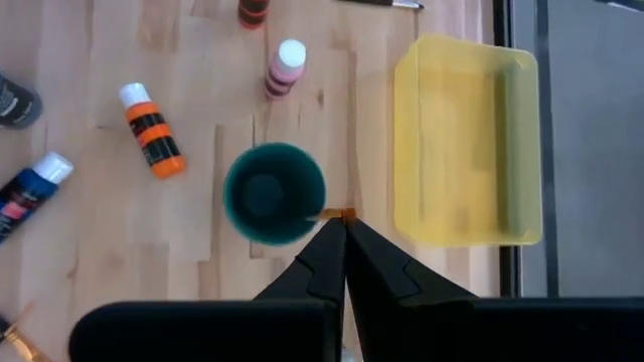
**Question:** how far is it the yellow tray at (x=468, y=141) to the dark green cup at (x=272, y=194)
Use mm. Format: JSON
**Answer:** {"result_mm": 296}

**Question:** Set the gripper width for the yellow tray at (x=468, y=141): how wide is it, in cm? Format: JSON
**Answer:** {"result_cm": 19.7}

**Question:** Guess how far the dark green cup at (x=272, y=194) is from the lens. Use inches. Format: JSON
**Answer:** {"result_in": 15.3}

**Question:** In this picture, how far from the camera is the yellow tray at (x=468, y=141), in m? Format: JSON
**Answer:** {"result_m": 0.476}

